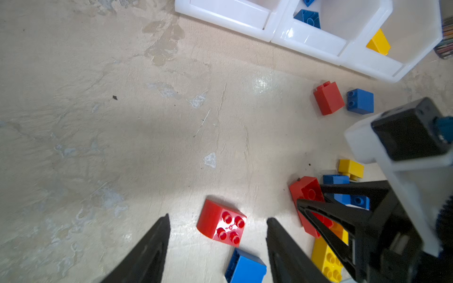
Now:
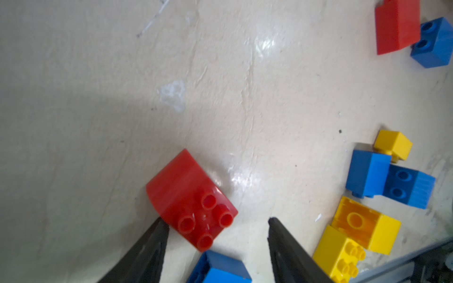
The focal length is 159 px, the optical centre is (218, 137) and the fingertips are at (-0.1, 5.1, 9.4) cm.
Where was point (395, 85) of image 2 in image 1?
[342, 129]
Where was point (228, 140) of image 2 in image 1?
[240, 179]
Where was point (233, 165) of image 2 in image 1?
[245, 192]
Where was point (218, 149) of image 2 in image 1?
[235, 184]
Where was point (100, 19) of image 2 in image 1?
[179, 133]
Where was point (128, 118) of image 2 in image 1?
[191, 174]
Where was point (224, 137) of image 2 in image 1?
[237, 178]
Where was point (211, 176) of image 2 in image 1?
[233, 200]
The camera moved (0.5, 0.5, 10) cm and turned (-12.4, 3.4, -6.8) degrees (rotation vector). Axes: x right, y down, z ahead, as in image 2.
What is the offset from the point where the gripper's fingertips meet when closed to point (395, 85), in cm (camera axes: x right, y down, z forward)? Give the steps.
In image 1: (342, 129)
Lens distortion: small
Without the rotation = (342, 129) rotated by (12.4, -3.4, 6.8) degrees = (332, 109)
Parallax in x = 332 − 395 = -63 px
Pixels from centre = 332 − 218 = 114 px
Depth = (focal length × move right − pixels from centre × move ahead) ÷ parallax = (159 × 0.5 − 114 × 10) ÷ (-63) = (79.5 − 1140) ÷ (-63) = -1060.5 ÷ (-63) = 16.8 cm
Right of the camera ≈ 18.8 cm
Down from the camera ≈ -5.1 cm
Offset = (right, down, depth) − fingertips = (18.8, -5.1, 16.8) − (-0.1, 5.1, 9.4) = (18.9, -10.2, 7.4) cm
Would the fingertips close on that exact spot? no
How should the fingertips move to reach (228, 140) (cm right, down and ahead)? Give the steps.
In image 1: (240, 179)
Lens distortion: small
Without the rotation = (240, 179) rotated by (12.4, -3.4, 6.8) degrees = (227, 145)
Parallax in y = 145 − 140 = 5 px, too small to triangulate
Estimated depth ≈ 11.3 cm
Right of the camera = (x − centre x) × depth ÷ focal length = (228 − 218) × 11.3 ÷ 159 = 0.7 cm
Down from the camera = (y − centre y) × depth ÷ focal length = (140 − 137) × 11.3 ÷ 159 = 0.2 cm
Offset = (right, down, depth) − fingertips = (0.7, 0.2, 11.3) − (-0.1, 5.1, 9.4) = (0.8, -4.9, 1.9) cm
Would the fingertips close on that exact spot? no
